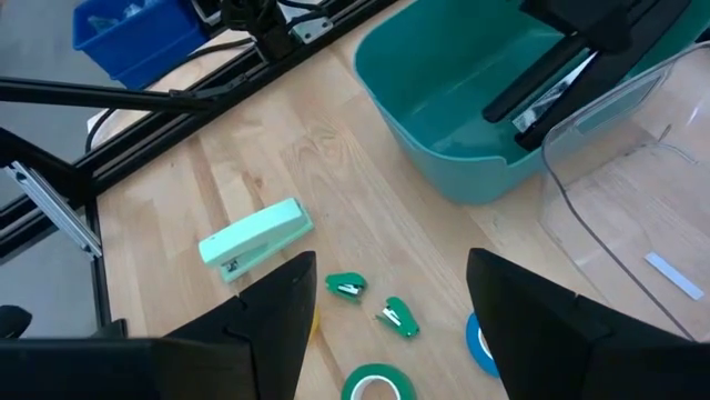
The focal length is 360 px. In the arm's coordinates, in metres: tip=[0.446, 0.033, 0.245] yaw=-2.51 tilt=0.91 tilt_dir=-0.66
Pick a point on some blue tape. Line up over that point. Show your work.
Blue tape: at (474, 350)
Where the gripper would land: (461, 353)
Gap right in the image ≈ 0.012 m
Gap up in the image ≈ -0.001 m
Image right, in the arm's axes = (cos(yaw), sin(yaw)) = (cos(-2.51), sin(-2.51)) = (-0.807, -0.590)
Image up, in the arm's axes = (-sin(yaw), cos(yaw)) = (0.590, -0.807)
Move = gap right × image right + gap up × image up = 0.012 × (-0.807, -0.590) + (-0.001) × (0.590, -0.807) = (-0.010, -0.006) m
Target = tip + move = (0.446, 0.033) + (-0.010, -0.006) = (0.436, 0.027) m
Distance to move = √((-0.010)² + (-0.006)²) = 0.012 m
Already lined up (within 0.02 m)? 0.012 < 0.02, so yes
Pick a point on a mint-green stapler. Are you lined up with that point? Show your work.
Mint-green stapler: at (255, 238)
Where the gripper would land: (461, 353)
Gap right in the image ≈ -0.190 m
Gap up in the image ≈ 0.112 m
Image right, in the arm's axes = (cos(yaw), sin(yaw)) = (cos(-2.51), sin(-2.51)) = (-0.807, -0.590)
Image up, in the arm's axes = (-sin(yaw), cos(yaw)) = (0.590, -0.807)
Move = gap right × image right + gap up × image up = -0.190 × (-0.807, -0.590) + 0.112 × (0.590, -0.807) = (0.219, 0.022) m
Target = tip + move = (0.446, 0.033) + (0.219, 0.022) = (0.665, 0.055) m
Distance to move = √(0.219² + 0.022²) = 0.220 m
Lined up (within 0.02 m)? 0.220 ≥ 0.02, so no
